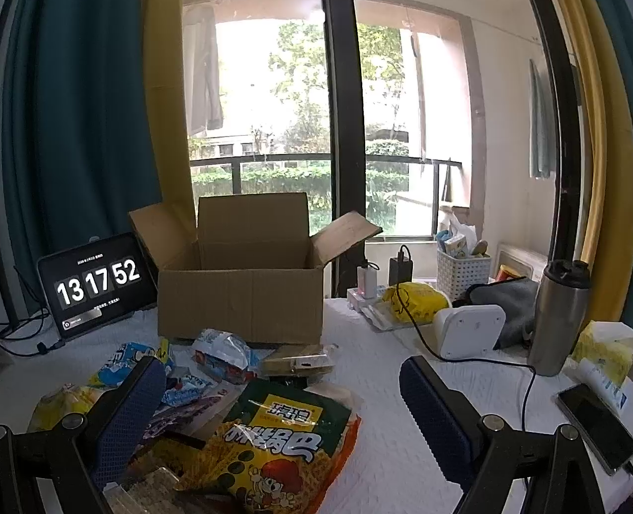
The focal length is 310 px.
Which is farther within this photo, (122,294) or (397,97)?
(397,97)

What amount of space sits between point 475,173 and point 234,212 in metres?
2.07

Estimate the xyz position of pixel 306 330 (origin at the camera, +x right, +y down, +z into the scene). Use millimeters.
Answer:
(-14, 112, 465)

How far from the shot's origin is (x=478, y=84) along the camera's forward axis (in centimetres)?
187.6

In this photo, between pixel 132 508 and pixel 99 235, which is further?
pixel 99 235

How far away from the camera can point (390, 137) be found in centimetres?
223.3

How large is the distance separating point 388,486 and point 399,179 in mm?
2274

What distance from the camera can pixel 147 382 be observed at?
8.6 cm

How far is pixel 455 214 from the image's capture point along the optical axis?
2.21m

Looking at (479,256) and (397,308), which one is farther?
(479,256)

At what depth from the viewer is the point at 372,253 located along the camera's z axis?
90.27 inches

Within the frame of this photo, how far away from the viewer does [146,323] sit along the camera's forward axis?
534 millimetres

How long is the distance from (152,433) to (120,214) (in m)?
0.51

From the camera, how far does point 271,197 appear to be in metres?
0.72

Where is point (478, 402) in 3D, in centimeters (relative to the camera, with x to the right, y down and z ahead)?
(22.3, 18.8, 33.5)

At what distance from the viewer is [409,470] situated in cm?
25.1

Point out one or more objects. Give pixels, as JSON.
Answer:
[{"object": "phone", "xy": [597, 425]}]

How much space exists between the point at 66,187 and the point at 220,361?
53.6cm
